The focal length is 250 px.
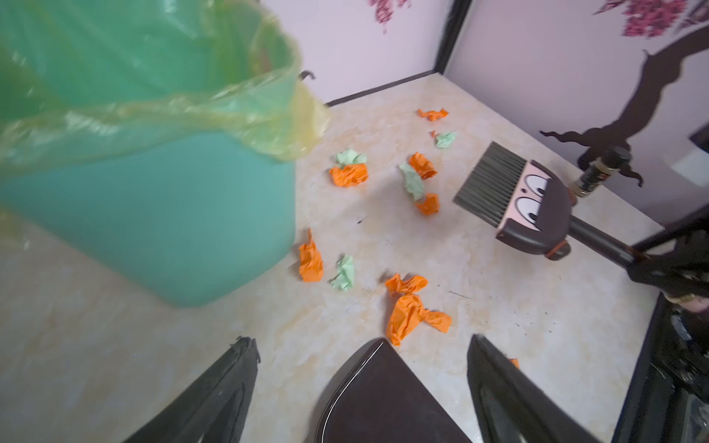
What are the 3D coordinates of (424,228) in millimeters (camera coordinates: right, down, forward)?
(118, 28, 443)

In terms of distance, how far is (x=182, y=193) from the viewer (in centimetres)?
17.3

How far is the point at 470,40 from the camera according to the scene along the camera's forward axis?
76.2 cm

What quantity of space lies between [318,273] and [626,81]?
0.771 meters

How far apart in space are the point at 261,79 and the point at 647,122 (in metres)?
0.818

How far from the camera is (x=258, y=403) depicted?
10.75 inches

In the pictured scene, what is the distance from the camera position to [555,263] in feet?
1.453

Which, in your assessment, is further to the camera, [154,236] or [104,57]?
[104,57]

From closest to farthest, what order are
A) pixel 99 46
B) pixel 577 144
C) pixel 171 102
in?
pixel 171 102 → pixel 99 46 → pixel 577 144

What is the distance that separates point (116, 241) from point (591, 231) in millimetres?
432

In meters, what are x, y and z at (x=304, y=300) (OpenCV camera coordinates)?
(-0.074, 0.115, 0.342)

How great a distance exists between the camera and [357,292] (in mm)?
360

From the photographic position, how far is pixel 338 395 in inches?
11.11

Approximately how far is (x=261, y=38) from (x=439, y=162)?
0.433 metres

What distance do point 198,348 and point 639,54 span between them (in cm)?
93.8

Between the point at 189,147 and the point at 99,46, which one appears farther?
the point at 99,46

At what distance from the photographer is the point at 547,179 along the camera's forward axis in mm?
308

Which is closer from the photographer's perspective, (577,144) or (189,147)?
(189,147)

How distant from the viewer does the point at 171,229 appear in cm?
19.2

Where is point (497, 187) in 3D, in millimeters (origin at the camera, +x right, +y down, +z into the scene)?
(164, -26, 290)

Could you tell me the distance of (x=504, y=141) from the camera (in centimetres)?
63.8

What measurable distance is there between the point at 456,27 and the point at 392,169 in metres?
0.559

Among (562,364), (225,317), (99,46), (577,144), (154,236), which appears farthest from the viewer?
(577,144)
